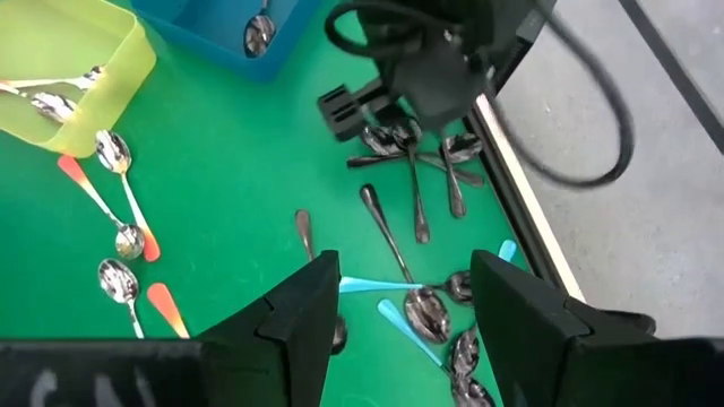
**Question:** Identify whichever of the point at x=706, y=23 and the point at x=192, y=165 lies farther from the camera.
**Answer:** The point at x=706, y=23.

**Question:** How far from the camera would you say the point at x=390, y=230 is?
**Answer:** Approximately 0.451 m.

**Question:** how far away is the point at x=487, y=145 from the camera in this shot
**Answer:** Approximately 0.465 m.

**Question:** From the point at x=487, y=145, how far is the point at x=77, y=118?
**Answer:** Approximately 0.482 m.

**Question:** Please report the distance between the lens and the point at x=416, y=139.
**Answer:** Approximately 0.469 m.

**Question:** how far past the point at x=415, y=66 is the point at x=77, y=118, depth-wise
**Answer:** Approximately 0.108 m.

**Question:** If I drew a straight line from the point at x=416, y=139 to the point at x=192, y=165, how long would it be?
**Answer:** Approximately 0.286 m.

